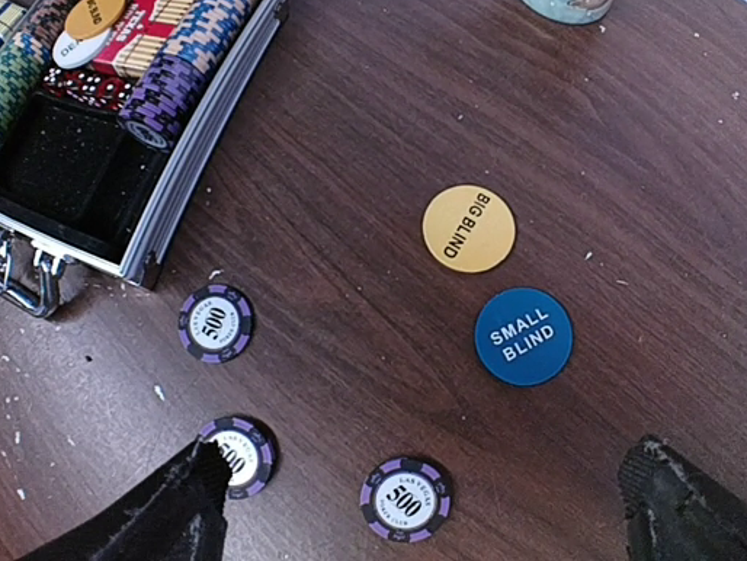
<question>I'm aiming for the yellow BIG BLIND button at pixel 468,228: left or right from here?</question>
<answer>right</answer>
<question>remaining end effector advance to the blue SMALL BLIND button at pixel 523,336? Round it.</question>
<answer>12 centimetres</answer>
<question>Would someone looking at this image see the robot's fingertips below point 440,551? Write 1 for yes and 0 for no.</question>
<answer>0</answer>
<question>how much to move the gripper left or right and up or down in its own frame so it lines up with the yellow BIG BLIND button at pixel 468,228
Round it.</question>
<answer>right by 2 centimetres, down by 2 centimetres</answer>
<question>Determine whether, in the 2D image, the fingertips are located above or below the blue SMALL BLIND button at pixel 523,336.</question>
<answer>below</answer>
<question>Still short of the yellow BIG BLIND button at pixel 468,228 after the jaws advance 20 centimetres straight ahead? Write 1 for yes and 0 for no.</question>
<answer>0</answer>
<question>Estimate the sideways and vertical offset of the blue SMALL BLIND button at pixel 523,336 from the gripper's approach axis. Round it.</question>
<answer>right by 5 centimetres, down by 6 centimetres</answer>
